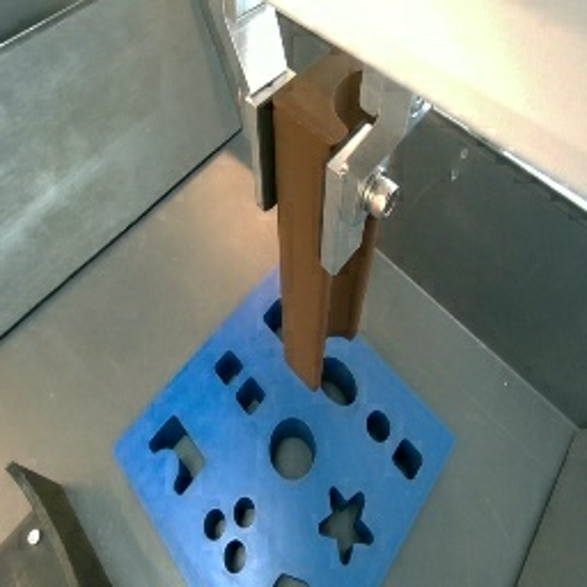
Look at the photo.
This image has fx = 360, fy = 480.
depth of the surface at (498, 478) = 36.2 centimeters
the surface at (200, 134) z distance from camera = 54.5 centimeters
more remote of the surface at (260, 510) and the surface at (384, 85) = The surface at (260, 510)
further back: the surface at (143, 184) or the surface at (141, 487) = The surface at (143, 184)
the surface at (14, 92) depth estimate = 40.6 centimeters
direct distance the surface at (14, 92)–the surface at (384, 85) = 47.7 centimeters
